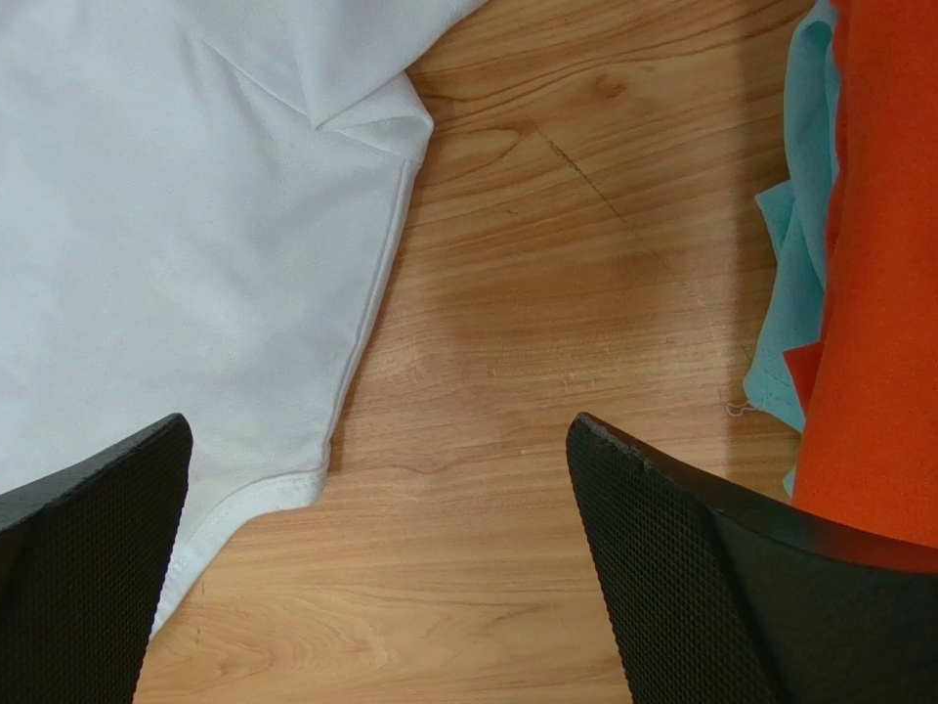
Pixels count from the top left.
To approach the white t-shirt at (91, 182), should a gripper at the image's centre head right or left in the picture?

Left

If a spotlight crossed the photo starting at the left edge, would it light the white t-shirt at (91, 182) before or after lighting the centre?

Before

